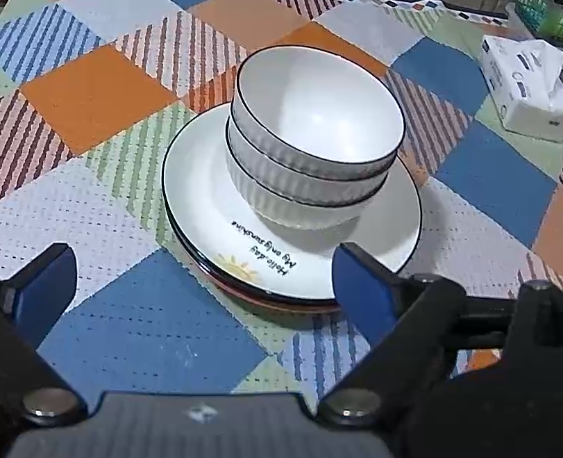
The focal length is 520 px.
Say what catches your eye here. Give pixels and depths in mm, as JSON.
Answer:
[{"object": "patchwork cloth", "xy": [89, 98], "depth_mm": 479}]

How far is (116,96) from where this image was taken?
0.489m

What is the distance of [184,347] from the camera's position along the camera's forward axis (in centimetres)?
35.0

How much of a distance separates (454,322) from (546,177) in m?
0.527

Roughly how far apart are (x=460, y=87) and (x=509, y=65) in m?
0.070

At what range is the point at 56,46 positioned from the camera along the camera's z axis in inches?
20.47

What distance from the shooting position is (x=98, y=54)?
0.523m

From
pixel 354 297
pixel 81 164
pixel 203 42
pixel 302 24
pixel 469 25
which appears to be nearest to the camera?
pixel 354 297

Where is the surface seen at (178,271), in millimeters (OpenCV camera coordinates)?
(-77, 33, 387)

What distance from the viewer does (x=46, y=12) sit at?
556 mm

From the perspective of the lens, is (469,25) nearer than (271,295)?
No

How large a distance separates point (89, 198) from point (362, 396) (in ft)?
1.259

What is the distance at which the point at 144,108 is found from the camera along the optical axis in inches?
19.10

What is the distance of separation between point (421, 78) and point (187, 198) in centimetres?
36.9

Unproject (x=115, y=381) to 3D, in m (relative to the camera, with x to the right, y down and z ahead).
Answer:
(-0.106, 0.105, 0.324)

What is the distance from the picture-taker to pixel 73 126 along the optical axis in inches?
17.80

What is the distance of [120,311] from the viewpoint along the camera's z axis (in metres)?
0.356
